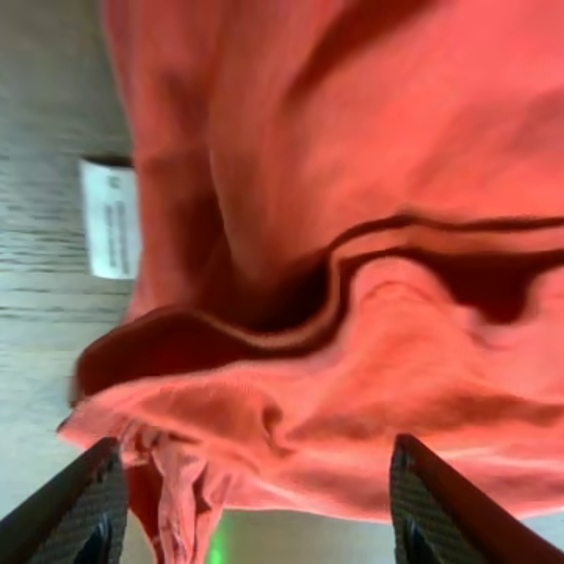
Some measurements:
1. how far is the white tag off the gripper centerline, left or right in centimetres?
3.4 centimeters left
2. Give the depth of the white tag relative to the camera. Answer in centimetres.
12.0 centimeters
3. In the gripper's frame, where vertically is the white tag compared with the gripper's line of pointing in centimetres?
3.1 centimeters up
